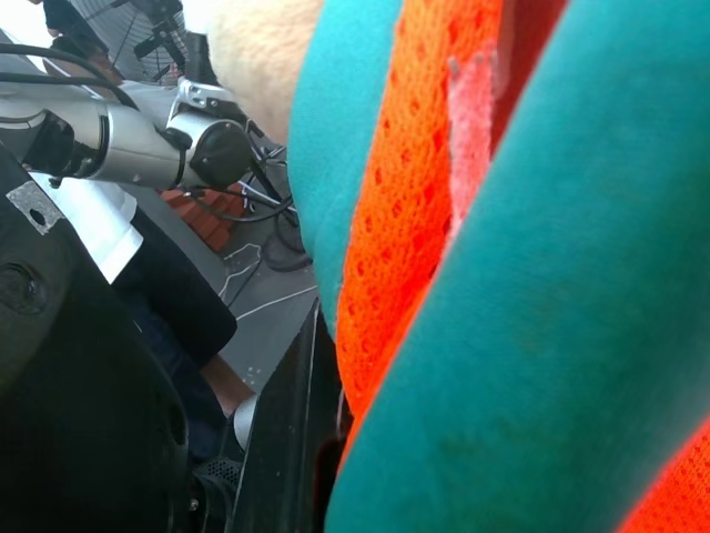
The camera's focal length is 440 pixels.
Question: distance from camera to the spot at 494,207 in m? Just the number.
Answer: 0.053

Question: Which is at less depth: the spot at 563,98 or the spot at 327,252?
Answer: spot at 563,98

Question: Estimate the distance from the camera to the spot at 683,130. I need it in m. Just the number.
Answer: 0.046

